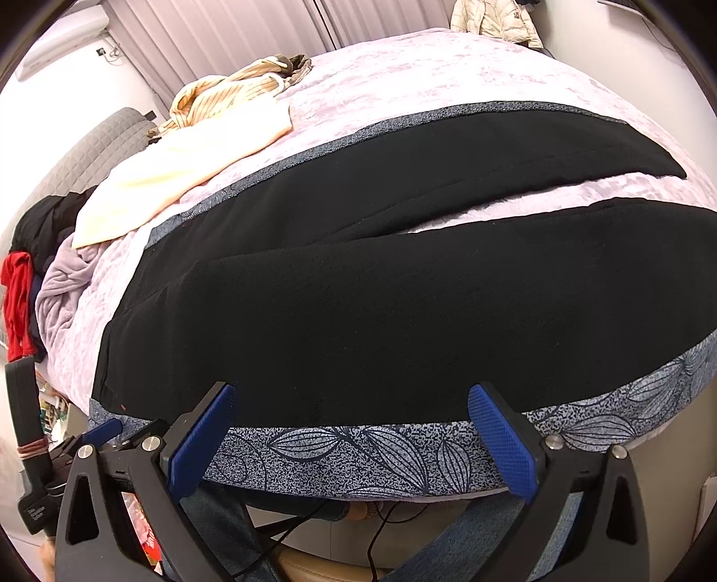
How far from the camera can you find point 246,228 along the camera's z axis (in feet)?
0.847

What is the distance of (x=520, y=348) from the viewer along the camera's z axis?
0.388ft

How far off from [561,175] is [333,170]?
0.716 ft

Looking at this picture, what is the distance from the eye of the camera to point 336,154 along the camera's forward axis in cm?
27.4

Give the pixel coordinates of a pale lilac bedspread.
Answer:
(448, 76)

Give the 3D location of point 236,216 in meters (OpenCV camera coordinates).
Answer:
(-0.129, -0.100, 0.279)

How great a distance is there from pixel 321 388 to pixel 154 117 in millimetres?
2545

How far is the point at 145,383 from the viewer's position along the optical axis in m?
0.186

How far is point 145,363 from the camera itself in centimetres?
18.9

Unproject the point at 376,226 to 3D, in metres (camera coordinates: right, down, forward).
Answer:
(0.019, -0.060, 0.202)

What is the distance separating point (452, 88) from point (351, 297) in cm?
43.0

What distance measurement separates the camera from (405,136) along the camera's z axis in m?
0.249

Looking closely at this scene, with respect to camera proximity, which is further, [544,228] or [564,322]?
[544,228]

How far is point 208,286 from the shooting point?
163 mm

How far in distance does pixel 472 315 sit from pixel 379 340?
0.160ft

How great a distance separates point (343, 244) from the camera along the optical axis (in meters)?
0.156

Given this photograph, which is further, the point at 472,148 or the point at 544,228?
the point at 472,148

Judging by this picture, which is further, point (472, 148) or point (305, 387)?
point (472, 148)

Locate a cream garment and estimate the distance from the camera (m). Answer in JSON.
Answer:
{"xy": [179, 179], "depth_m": 0.470}
